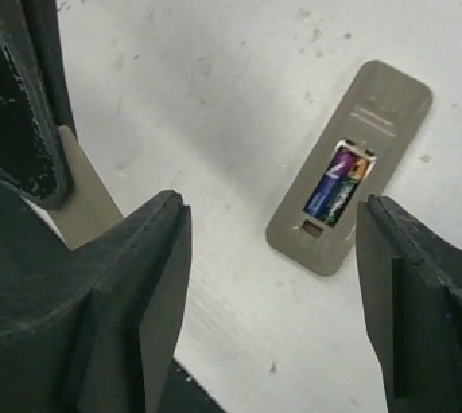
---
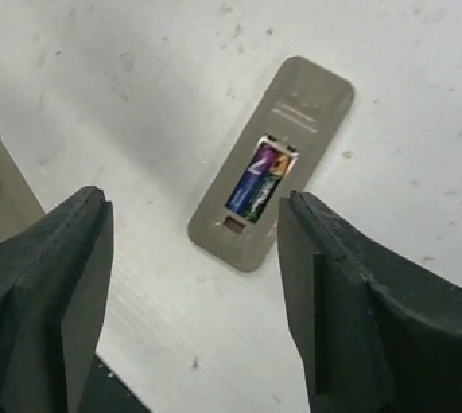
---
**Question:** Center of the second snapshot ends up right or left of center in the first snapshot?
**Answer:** right

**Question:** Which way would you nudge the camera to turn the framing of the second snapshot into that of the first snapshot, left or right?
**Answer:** left

